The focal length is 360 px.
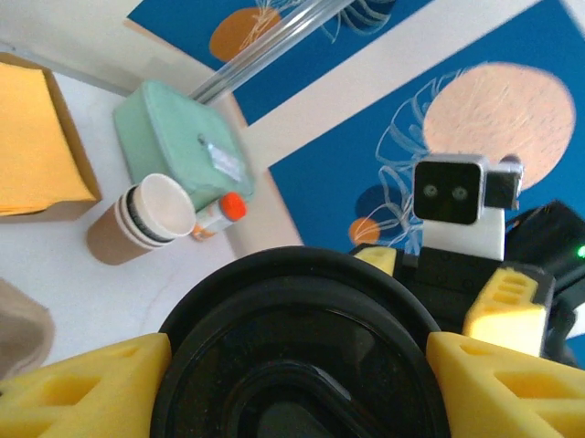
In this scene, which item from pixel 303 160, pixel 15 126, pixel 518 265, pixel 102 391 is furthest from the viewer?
pixel 303 160

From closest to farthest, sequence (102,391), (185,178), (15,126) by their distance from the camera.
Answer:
(102,391)
(15,126)
(185,178)

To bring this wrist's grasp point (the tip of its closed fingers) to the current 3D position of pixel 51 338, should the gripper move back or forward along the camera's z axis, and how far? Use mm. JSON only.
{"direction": "forward", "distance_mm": 217}

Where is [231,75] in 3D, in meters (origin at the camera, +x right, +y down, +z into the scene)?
(-0.142, -0.331, 0.826)

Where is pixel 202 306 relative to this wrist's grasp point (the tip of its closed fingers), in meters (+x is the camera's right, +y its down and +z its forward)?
(-0.026, -0.011, 0.002)

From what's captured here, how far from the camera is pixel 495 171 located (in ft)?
0.70

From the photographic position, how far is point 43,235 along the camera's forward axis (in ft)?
1.42

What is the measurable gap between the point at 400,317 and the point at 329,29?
0.79 m

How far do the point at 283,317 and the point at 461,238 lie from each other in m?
0.19

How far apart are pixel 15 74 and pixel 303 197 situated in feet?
1.71

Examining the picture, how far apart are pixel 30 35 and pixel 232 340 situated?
682 millimetres

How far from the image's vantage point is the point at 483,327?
152mm

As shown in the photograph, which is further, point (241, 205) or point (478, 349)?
point (241, 205)

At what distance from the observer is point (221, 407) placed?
0.08 m

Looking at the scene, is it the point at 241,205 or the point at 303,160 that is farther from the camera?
the point at 303,160

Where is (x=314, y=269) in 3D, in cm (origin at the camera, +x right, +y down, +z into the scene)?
(0.6, 1.4, 9.7)

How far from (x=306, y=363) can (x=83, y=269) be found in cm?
46.6

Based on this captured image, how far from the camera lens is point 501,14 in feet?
2.10

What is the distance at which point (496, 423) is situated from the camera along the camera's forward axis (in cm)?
6.1

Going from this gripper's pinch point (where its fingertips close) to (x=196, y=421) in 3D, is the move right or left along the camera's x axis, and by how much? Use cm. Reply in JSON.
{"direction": "left", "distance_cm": 2.3}

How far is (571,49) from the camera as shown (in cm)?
60.2

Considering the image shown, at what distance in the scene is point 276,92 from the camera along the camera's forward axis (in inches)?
31.93

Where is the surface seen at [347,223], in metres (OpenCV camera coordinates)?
(0.114, 0.010, 0.750)

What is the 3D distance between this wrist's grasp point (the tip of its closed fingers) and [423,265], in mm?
169

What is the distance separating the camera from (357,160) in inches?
29.24

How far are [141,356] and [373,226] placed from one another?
26.83 inches

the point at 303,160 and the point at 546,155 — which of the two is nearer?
the point at 546,155
